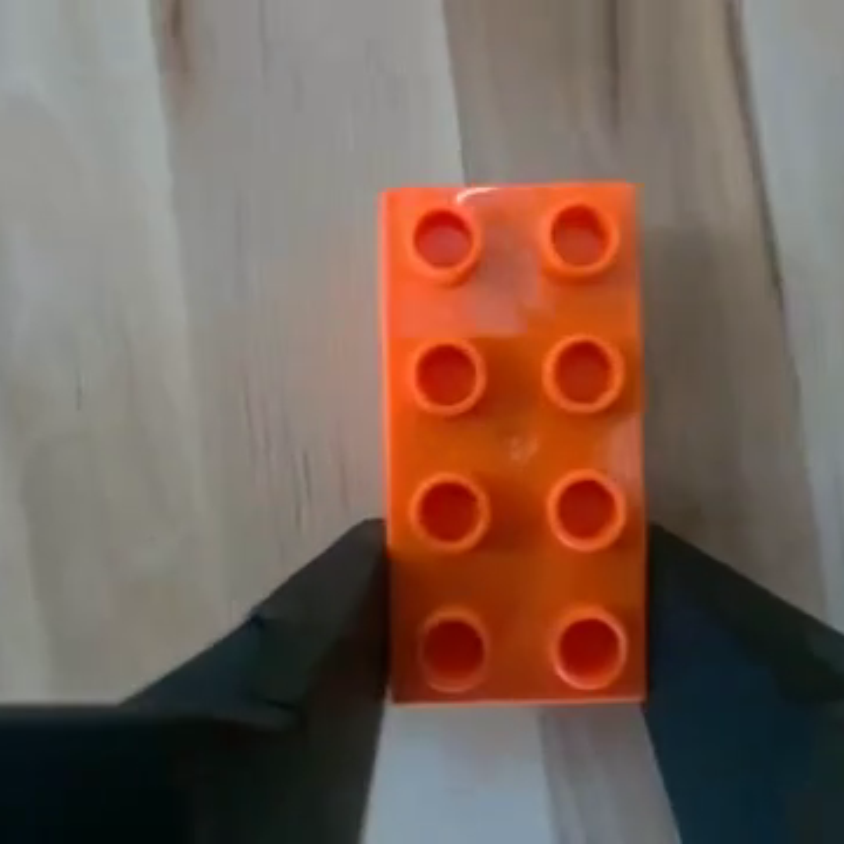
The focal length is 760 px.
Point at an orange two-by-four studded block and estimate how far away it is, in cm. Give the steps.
Position in the image: (509, 256)
Endpoints: (508, 185), (521, 700)
Span in pixels = √((521 - 508)² + (700 - 185)²) = 515 px
Real span ≈ 6.2 cm
Distance = focal length · real span / span in pixels = 760 · 6.2 / 515 = 9.1 cm
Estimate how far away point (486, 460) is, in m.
0.092
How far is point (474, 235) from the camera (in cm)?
9.1
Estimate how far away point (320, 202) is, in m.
0.111
